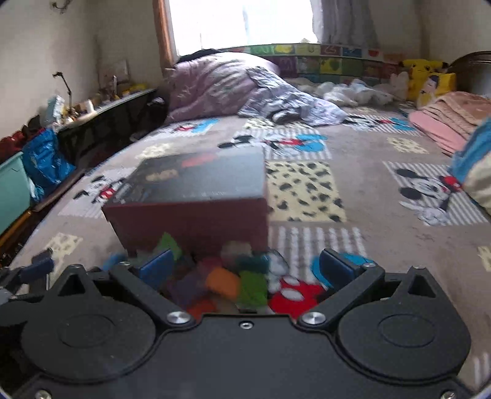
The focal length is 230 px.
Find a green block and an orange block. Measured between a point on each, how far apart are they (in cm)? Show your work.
Green block: pixel (253, 294), depth: about 28.8 cm
Orange block: pixel (222, 281), depth: about 30.4 cm
Difference across the image: about 4.4 cm
Depth difference = 30.4 - 28.8 = 1.6 cm
Total distance = sqrt(difference across the image^2 + depth difference^2) = sqrt(4.4^2 + 1.6^2) = 4.7 cm
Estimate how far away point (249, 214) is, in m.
0.327
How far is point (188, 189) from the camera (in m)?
0.348
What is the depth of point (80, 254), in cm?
39.2
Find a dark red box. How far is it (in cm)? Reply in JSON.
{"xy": [203, 198], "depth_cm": 32.0}
